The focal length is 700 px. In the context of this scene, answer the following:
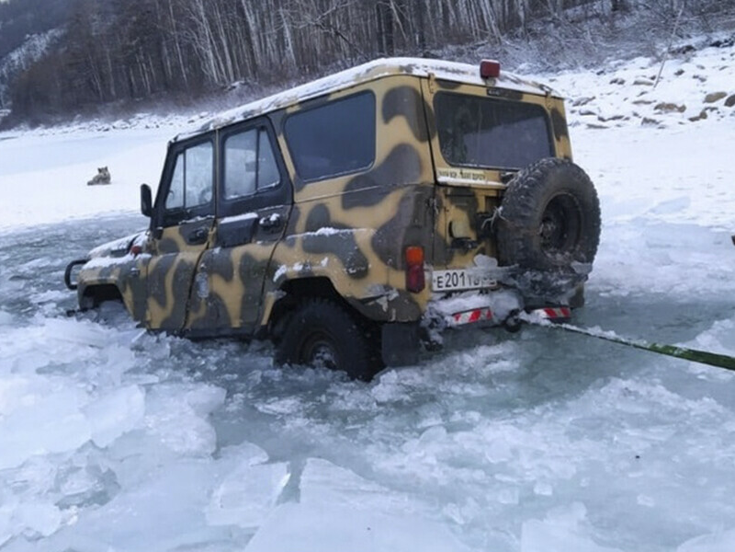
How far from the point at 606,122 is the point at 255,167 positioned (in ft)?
38.4

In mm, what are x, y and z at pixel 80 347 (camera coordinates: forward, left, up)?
(5880, 2377, -590)

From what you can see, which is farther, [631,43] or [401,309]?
[631,43]

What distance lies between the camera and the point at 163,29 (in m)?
49.5

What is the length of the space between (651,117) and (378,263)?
11.9m

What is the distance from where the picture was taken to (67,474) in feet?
11.0

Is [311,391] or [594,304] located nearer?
[311,391]

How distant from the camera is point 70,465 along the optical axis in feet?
11.3

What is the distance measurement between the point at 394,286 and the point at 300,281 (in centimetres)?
82

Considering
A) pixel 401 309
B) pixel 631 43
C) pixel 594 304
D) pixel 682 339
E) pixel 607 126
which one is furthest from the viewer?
pixel 631 43

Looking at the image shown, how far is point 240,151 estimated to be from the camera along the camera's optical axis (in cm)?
510

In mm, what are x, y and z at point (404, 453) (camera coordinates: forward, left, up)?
(3413, -181, -857)

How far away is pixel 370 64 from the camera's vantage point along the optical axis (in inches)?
166

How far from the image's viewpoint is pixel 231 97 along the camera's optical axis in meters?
35.1

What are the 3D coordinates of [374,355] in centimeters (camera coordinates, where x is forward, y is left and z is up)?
(431, -4, -49)

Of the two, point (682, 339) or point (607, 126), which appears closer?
point (682, 339)

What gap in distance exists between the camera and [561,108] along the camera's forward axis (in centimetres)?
513

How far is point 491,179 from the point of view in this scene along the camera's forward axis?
444 cm

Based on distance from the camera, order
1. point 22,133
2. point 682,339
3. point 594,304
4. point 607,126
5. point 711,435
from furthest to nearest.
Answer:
1. point 22,133
2. point 607,126
3. point 594,304
4. point 682,339
5. point 711,435

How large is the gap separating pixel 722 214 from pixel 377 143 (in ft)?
18.5

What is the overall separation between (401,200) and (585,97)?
13.9m

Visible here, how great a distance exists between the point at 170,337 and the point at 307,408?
196 centimetres

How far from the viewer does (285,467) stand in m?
3.28
